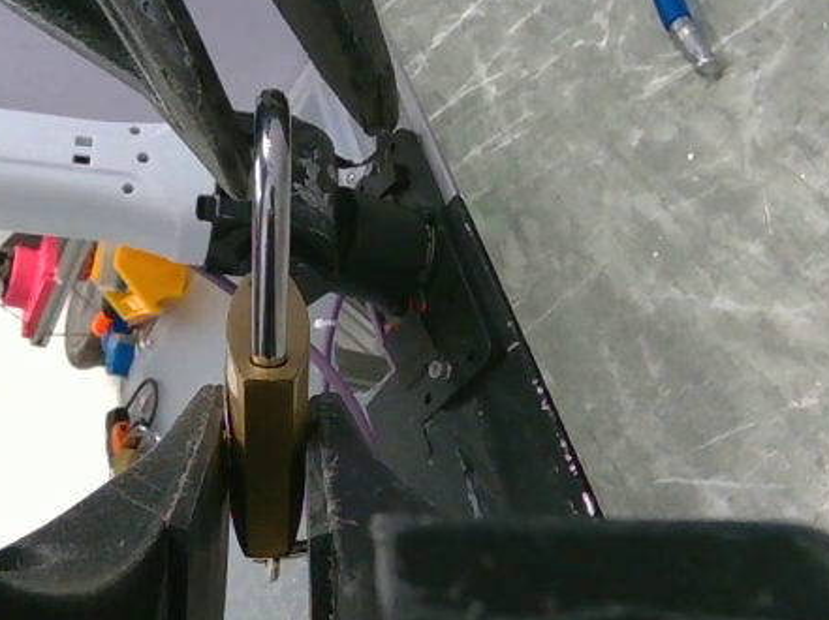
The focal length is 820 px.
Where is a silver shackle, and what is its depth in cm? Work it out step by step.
Pixel: (269, 130)
Edges: (267, 365), (274, 91)
Size in the image = √((274 - 267)² + (365 - 91)²) = 274 px
Real size ≈ 3.7 cm
Distance from the camera = focal length × real size / size in the image = 820 × 3.7 / 274 = 11.1 cm
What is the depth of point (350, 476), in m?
0.098
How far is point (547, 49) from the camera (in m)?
0.453
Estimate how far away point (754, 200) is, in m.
0.322
